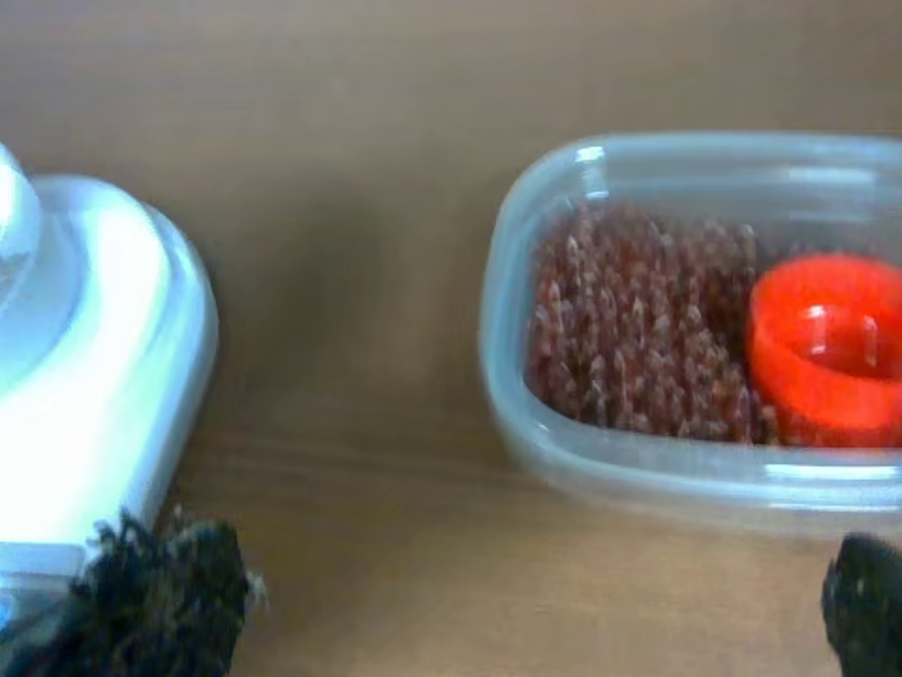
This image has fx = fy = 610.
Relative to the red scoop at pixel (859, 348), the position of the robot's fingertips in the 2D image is lower.
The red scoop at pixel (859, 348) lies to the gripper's right.
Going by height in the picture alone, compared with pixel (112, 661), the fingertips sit higher.
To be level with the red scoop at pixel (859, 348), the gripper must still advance 11 centimeters.
